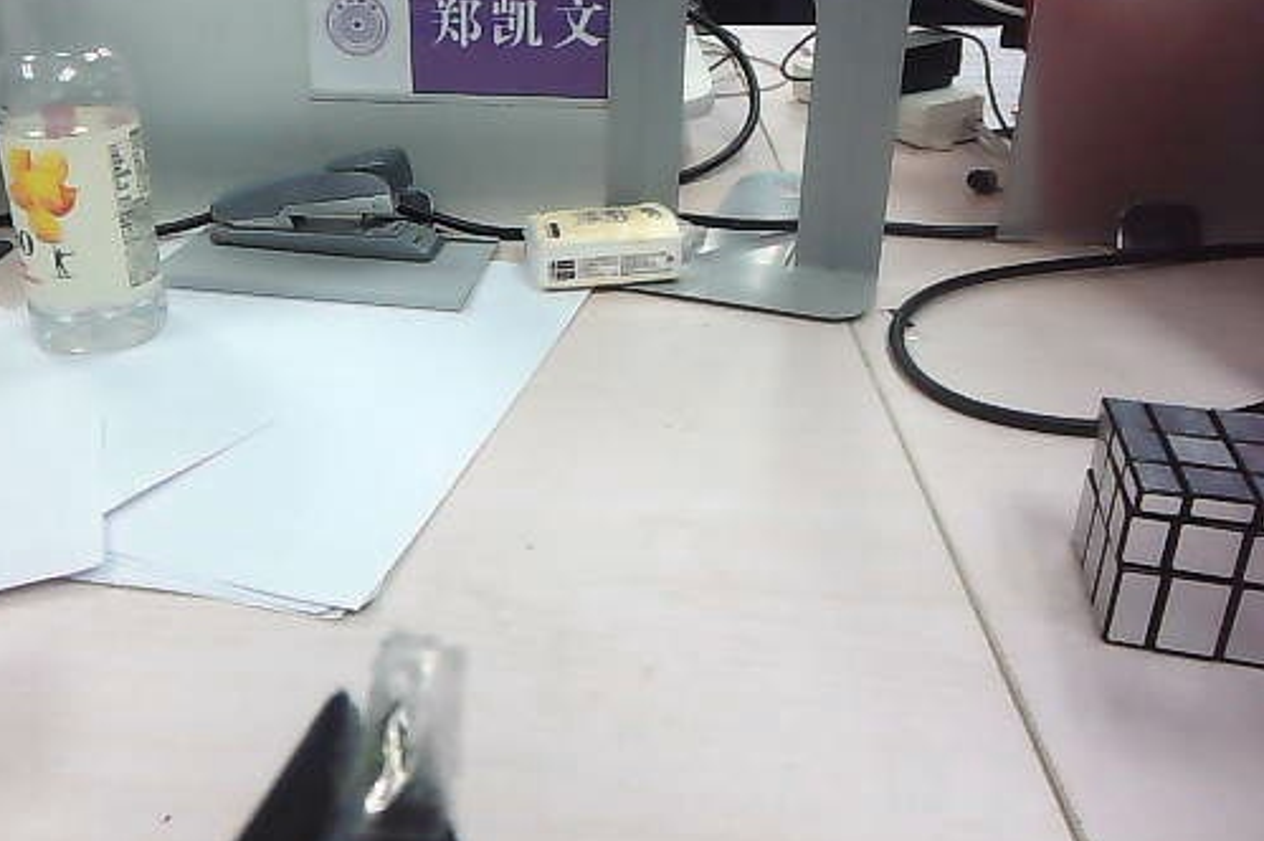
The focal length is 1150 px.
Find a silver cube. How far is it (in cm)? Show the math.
Location: (1179, 528)
Opposite edges: (1170, 404), (1170, 654)
Apparent span = 654 - 404 = 250 px
Physical span ≈ 7.9 cm
Depth = focal length * physical span / apparent span = 1150 * 7.9 / 250 = 36.3 cm
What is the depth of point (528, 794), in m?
0.310
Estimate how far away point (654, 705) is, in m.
0.339
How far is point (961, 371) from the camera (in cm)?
52.6
